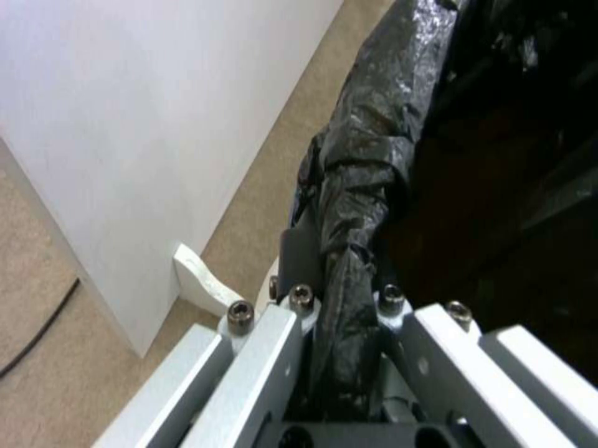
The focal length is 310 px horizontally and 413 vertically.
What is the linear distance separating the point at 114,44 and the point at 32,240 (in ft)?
1.565

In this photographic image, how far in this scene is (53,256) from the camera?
55.2 cm

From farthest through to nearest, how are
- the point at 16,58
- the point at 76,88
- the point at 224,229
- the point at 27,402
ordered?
the point at 224,229, the point at 27,402, the point at 76,88, the point at 16,58

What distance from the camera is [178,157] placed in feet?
1.316

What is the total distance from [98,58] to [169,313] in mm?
367

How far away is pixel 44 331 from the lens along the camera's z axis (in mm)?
492

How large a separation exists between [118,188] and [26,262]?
0.386 m

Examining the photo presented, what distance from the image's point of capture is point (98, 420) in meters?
0.448

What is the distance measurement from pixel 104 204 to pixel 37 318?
340mm

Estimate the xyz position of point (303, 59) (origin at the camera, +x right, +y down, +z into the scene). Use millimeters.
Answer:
(14, -346, 855)

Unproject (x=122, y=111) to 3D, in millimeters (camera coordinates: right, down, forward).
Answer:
(-166, -79, 286)

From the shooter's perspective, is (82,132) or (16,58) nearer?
(16,58)

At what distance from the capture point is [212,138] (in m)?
0.479

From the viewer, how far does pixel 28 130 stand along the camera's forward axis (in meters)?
0.211

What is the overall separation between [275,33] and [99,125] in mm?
409

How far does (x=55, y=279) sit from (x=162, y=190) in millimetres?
312

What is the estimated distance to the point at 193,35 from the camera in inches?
13.85

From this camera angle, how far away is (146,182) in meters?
0.354

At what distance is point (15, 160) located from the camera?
209mm

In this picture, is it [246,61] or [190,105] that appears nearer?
[190,105]

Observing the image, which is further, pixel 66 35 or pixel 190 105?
pixel 190 105

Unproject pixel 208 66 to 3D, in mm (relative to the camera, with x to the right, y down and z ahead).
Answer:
(-120, -157, 404)

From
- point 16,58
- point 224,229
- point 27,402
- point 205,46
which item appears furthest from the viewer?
point 224,229
